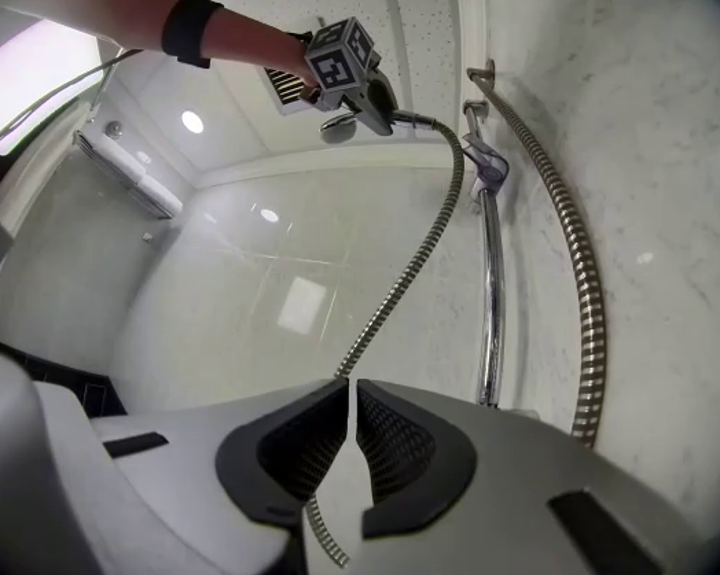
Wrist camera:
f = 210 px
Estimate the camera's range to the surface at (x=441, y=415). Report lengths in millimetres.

I'd say 71 millimetres.

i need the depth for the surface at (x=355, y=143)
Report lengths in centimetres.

Estimated at 63.7 centimetres.

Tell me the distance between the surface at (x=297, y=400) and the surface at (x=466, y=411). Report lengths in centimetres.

That's roughly 7.0 centimetres.

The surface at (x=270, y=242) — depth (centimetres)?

It's roughly 63.7 centimetres from the lens.

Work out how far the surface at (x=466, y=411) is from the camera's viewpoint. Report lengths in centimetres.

I'd say 7.2 centimetres.

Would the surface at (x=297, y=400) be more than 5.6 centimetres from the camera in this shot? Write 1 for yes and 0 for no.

1

